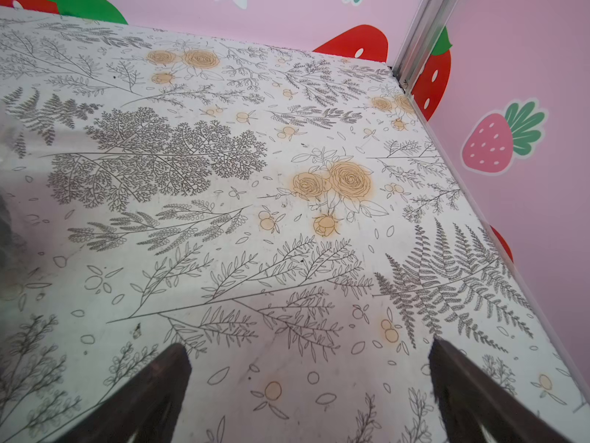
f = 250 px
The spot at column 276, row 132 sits 25 centimetres from the camera.
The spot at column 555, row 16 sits 23 centimetres from the camera.
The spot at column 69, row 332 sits 14 centimetres from the camera.
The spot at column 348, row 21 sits 35 centimetres from the camera.
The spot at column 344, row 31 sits 36 centimetres from the camera.
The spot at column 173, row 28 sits 34 centimetres from the camera.
